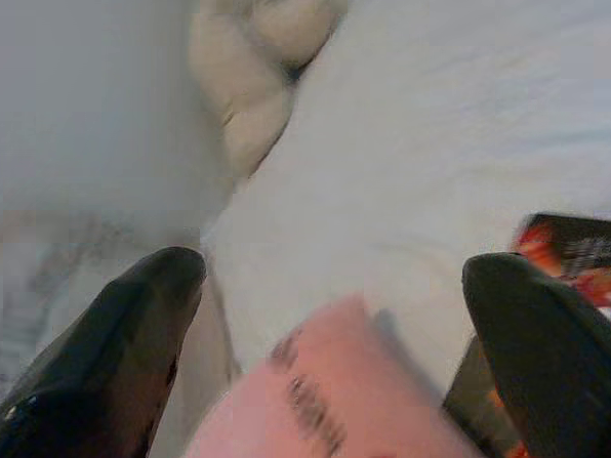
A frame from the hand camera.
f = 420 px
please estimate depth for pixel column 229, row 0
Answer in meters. 0.891 meters from the camera.
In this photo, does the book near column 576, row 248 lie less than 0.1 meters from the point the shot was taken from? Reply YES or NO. NO
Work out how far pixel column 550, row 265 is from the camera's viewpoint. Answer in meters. Approximately 0.242 meters.
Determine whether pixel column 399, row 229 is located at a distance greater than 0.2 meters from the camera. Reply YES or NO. YES
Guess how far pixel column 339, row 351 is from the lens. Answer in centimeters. I'd estimate 25.1 centimeters.
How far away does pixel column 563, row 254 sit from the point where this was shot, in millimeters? Somewhere near 239 millimeters.
